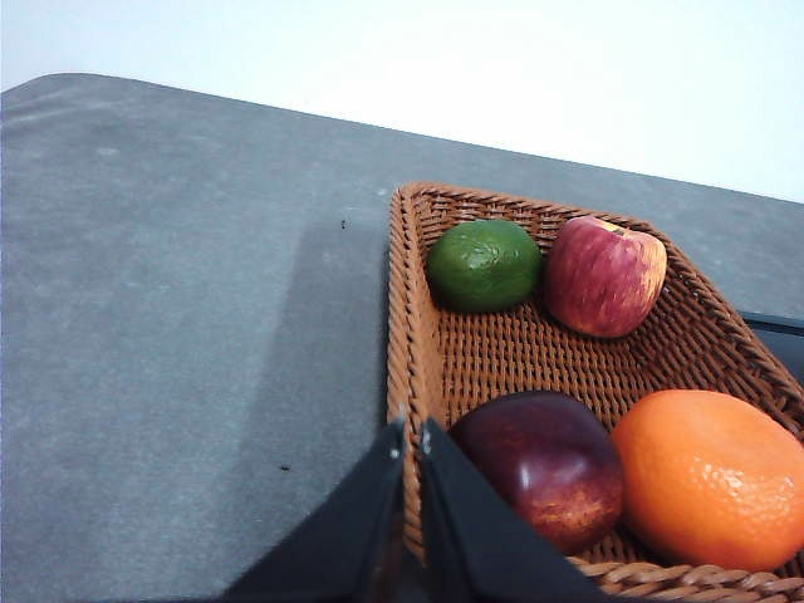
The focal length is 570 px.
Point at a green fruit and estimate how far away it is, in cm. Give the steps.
Pixel: (484, 263)
Endpoints: (427, 265), (540, 265)
Size in pixels = 540 - 427 = 113 px
Physical size: about 7.2 cm
Distance from the camera = focal length * physical size / size in pixels = 570 * 7.2 / 113 = 36.3 cm
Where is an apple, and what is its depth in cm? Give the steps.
Pixel: (604, 273)
Endpoints: (546, 262), (658, 296)
Size in pixels = sqrt((658 - 546)^2 + (296 - 262)^2) = 117 px
Physical size: about 6.8 cm
Distance from the camera = focal length * physical size / size in pixels = 570 * 6.8 / 117 = 33.1 cm
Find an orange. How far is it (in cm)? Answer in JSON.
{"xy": [712, 467], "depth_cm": 20.9}
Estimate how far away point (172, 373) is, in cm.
29.0
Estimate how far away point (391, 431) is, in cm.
11.8
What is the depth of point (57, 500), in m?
0.221
